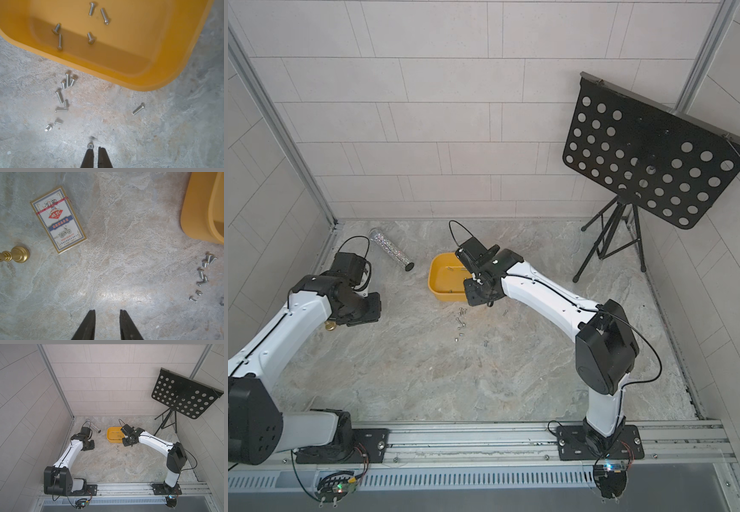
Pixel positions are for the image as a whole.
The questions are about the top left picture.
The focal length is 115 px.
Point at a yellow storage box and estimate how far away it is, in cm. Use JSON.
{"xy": [158, 32], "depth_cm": 18.6}
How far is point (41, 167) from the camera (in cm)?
23.1
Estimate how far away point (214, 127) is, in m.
0.196
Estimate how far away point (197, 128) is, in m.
0.199
